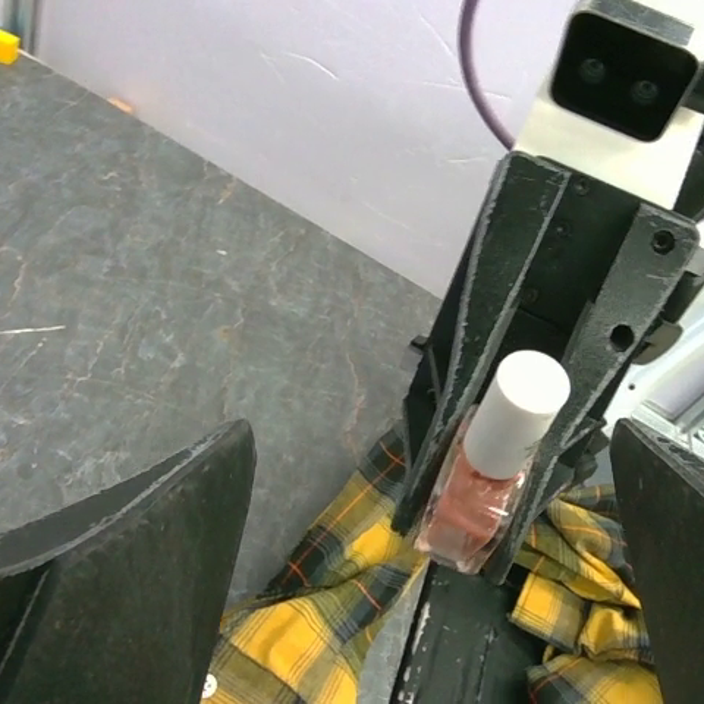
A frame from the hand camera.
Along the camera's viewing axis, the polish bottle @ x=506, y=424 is 0.13 m out.
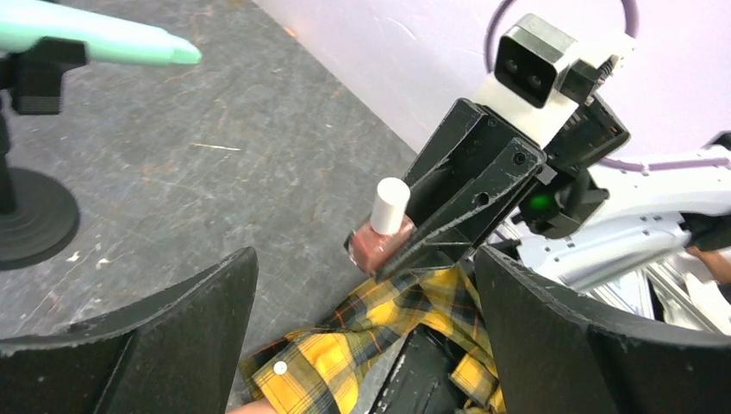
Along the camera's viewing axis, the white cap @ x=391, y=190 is 0.18 m out.
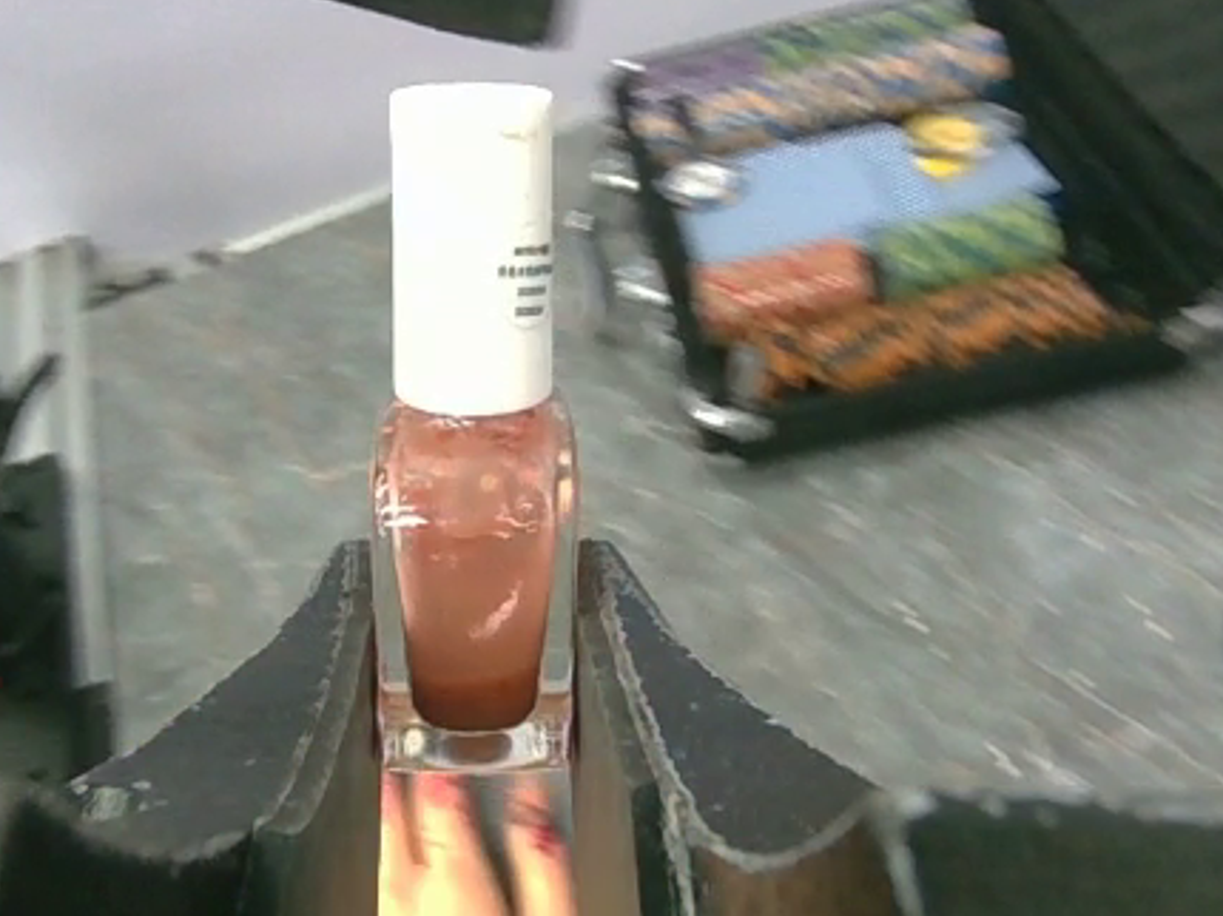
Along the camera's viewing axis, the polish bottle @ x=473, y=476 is 0.12 m out.
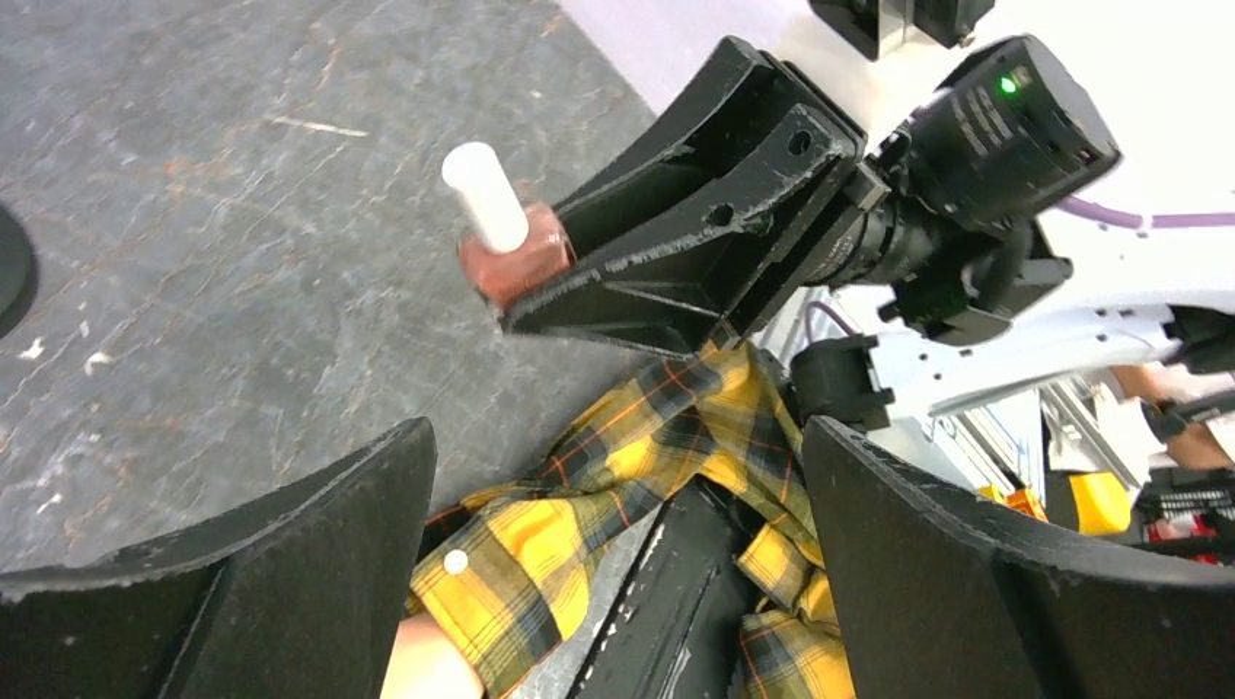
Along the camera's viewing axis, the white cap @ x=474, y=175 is 0.17 m out.
